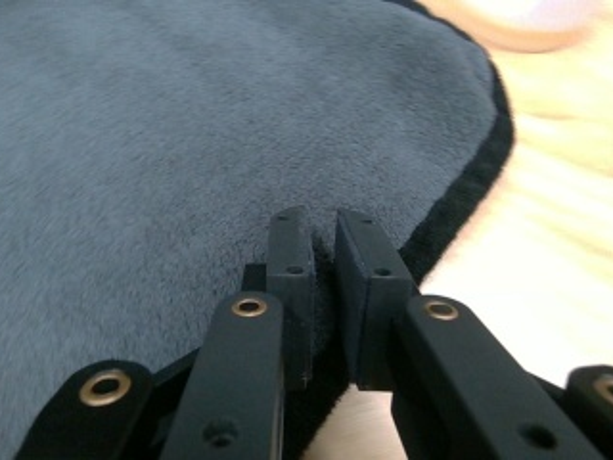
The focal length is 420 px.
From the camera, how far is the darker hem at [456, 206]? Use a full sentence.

The camera sees the darker hem at [456, 206] at a depth of 0.109 metres.

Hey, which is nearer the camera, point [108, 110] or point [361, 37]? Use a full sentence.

Looking at point [108, 110] and point [361, 37], the camera sits closer to point [108, 110].

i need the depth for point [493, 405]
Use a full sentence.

Point [493, 405] has a depth from the camera of 0.050 metres.

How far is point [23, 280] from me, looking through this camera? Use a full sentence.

The photo places point [23, 280] at a depth of 0.087 metres.

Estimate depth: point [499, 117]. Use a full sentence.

The photo places point [499, 117] at a depth of 0.129 metres.

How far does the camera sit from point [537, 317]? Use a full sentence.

Point [537, 317] is at a depth of 0.118 metres.

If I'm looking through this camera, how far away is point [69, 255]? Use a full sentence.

Point [69, 255] appears at a camera distance of 0.091 metres.

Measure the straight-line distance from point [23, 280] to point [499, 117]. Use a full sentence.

In the real scene, point [23, 280] and point [499, 117] are separated by 0.135 metres, point to point.

